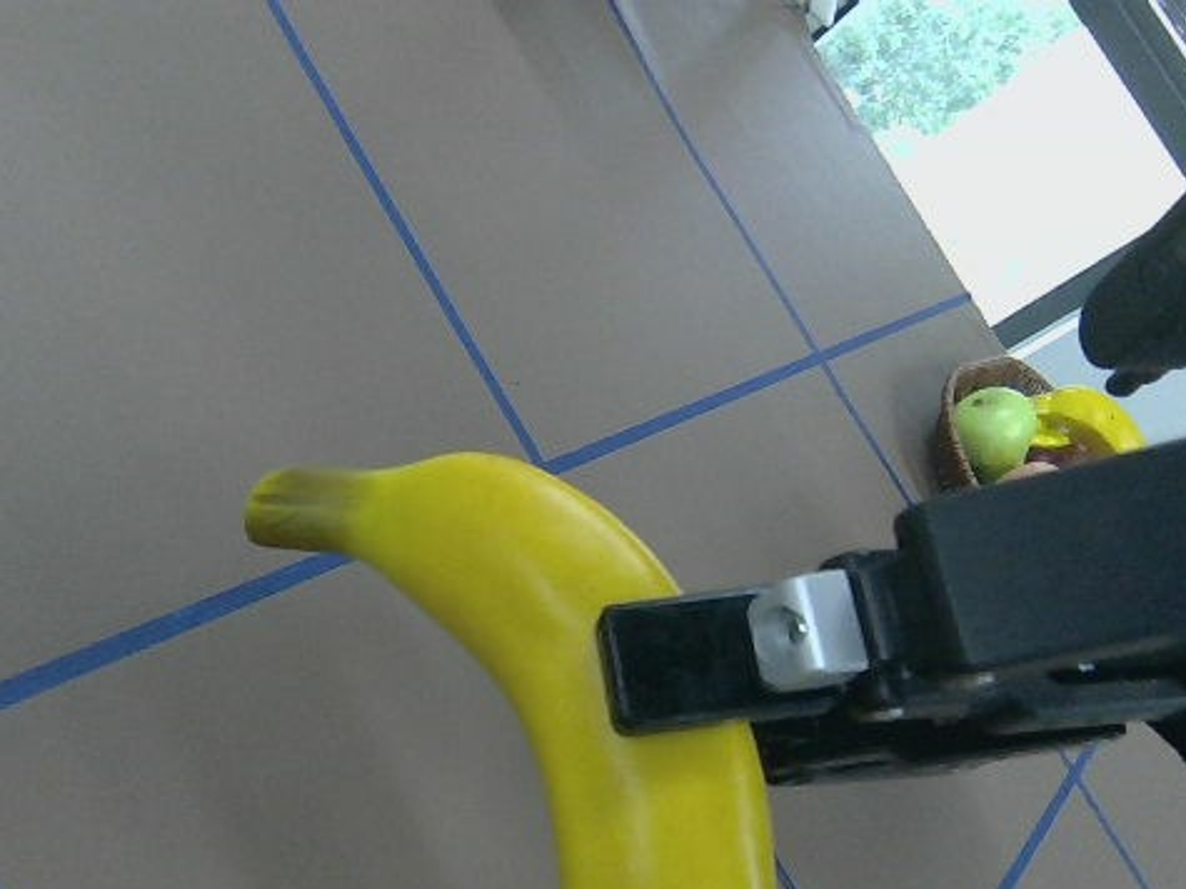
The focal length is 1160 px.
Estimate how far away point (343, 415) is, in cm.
60.2
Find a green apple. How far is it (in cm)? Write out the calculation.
Position in the image: (997, 423)
Edges: (965, 446), (1034, 411)
Apparent span = √((1034 - 965)² + (446 - 411)²) = 77 px
Real span ≈ 6.6 cm
Distance = focal length × real span / apparent span = 1160 × 6.6 / 77 = 99.4 cm
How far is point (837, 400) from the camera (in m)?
0.956
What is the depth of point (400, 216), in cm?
70.0
